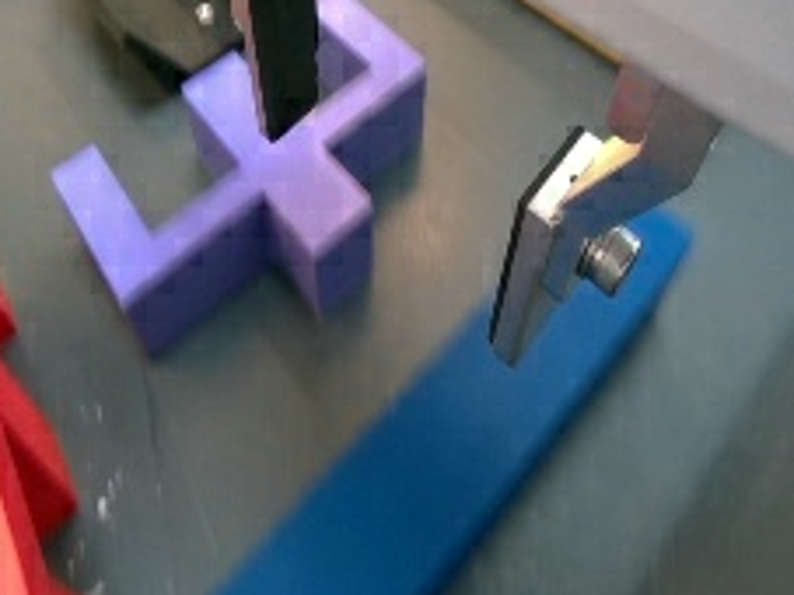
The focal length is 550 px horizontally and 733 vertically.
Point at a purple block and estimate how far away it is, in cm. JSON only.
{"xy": [302, 204], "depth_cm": 21.5}
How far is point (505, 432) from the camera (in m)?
0.16
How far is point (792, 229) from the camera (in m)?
0.24
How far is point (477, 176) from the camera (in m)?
0.26
